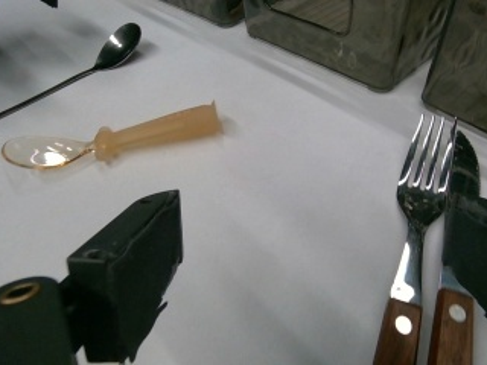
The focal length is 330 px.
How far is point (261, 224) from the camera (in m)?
0.17
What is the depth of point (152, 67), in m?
0.28
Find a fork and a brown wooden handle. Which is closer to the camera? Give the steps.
Fork: pixel (420, 193), depth: about 16.9 cm
Brown wooden handle: pixel (451, 341), depth: about 11.9 cm
Compare the depths: 11.9 < 16.9
Closer to the camera: brown wooden handle
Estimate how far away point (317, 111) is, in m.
0.22
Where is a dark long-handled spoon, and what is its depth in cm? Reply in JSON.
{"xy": [119, 46], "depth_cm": 27.7}
